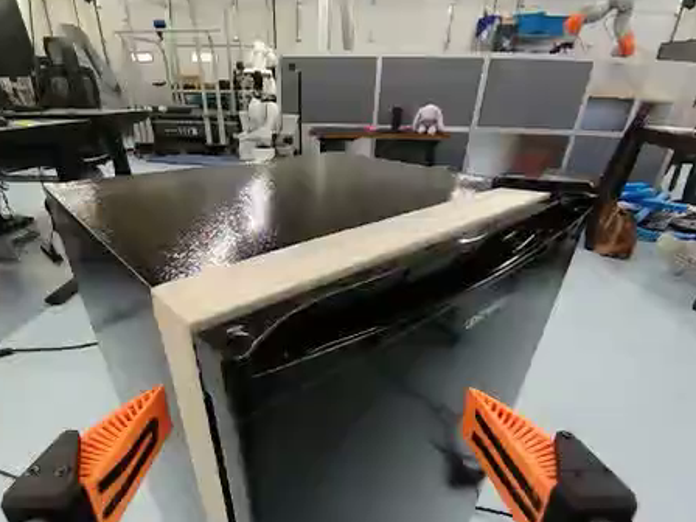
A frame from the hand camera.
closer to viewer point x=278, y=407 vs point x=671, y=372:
point x=278, y=407
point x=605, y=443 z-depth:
1.15 m
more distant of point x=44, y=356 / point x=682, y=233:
point x=682, y=233
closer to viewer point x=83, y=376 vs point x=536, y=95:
point x=83, y=376
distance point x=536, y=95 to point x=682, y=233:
1.56 m
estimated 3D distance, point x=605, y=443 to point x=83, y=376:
1.78 m
